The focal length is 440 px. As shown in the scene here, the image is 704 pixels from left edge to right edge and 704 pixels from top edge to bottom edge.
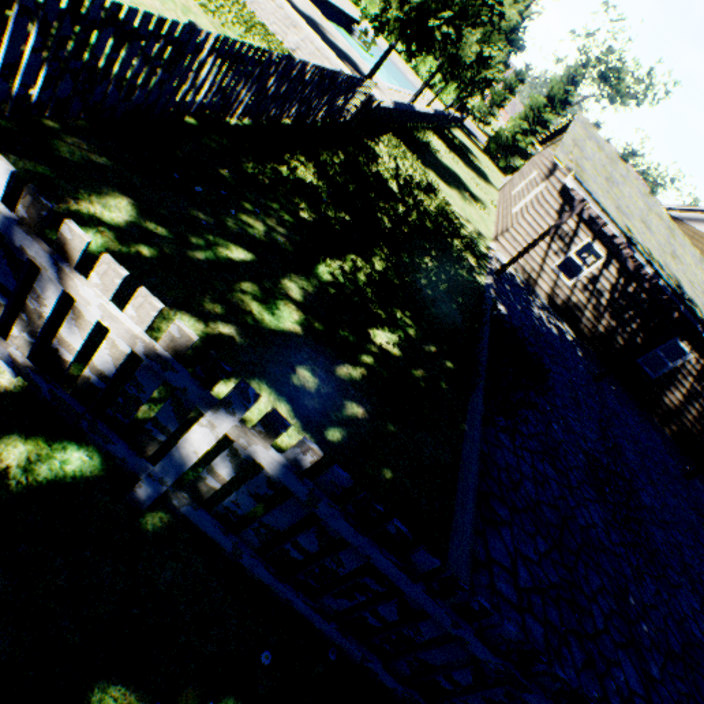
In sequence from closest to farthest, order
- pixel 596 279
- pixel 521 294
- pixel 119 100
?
pixel 119 100 → pixel 521 294 → pixel 596 279

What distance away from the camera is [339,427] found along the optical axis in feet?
14.9

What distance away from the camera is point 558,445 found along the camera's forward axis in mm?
8274

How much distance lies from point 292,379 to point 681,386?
57.3 feet

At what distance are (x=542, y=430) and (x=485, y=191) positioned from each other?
60.1 ft

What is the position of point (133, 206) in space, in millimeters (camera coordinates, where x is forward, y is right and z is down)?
(4445, -2157, -1457)

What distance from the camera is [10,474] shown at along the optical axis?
261 centimetres

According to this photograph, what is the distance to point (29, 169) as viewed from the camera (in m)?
3.88

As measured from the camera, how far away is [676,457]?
15.2 meters

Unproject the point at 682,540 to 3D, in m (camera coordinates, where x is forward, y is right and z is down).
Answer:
(9.96, 7.80, 4.43)

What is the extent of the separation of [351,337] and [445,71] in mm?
26539

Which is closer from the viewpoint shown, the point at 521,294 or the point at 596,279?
the point at 521,294

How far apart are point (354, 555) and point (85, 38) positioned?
15.6 feet

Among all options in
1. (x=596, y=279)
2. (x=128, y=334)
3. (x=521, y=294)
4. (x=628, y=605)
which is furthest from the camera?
(x=596, y=279)

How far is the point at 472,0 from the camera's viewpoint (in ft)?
38.7

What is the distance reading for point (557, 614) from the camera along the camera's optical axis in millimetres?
5130

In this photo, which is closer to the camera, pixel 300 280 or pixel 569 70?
pixel 300 280

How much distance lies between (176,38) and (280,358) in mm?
3647

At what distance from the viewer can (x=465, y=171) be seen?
2255 cm

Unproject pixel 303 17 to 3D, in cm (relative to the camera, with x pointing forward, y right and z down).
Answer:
(1702, -191, -1351)

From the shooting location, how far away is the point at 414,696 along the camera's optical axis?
10.0 feet

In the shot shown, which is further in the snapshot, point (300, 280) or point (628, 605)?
point (628, 605)

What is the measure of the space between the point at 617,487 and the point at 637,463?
298 centimetres
